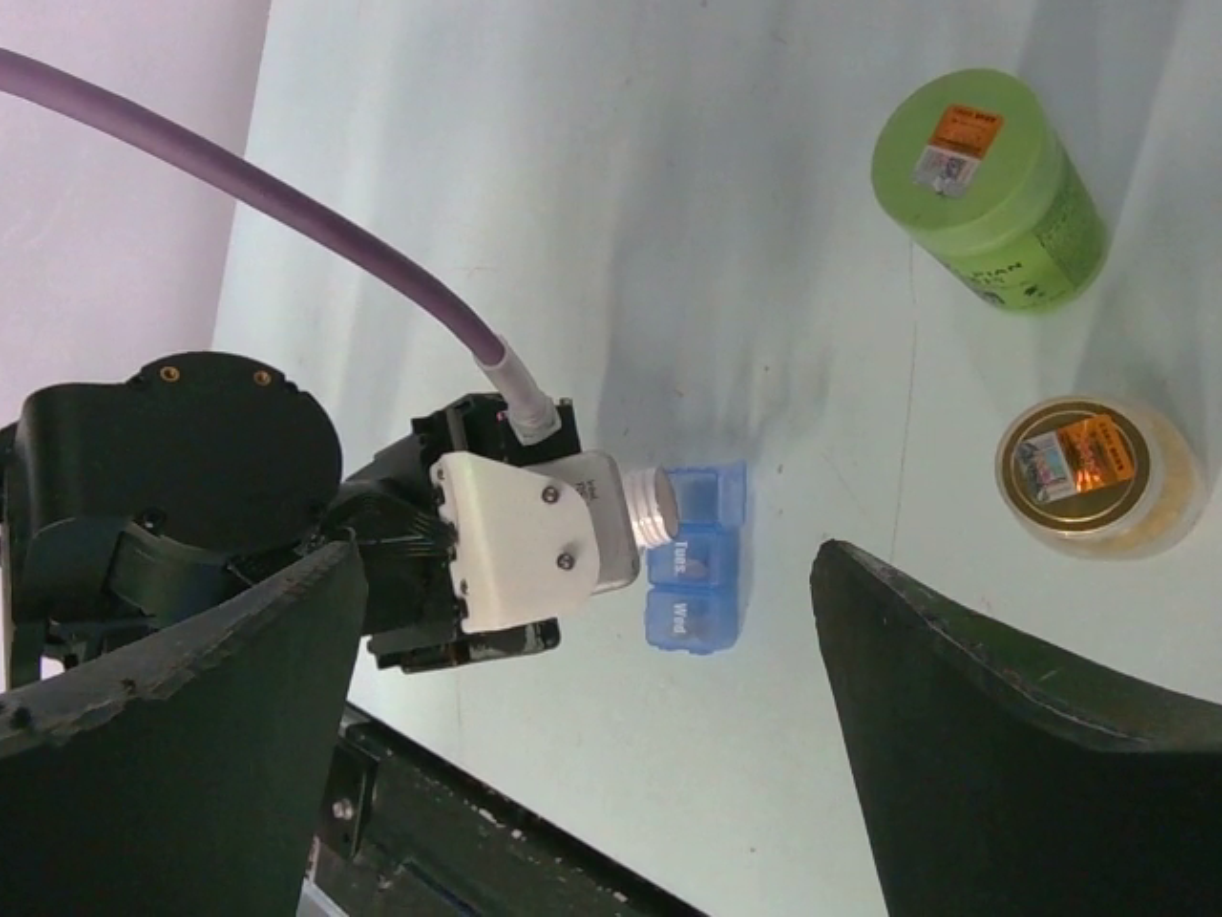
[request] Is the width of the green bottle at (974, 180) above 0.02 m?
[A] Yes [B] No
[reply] A
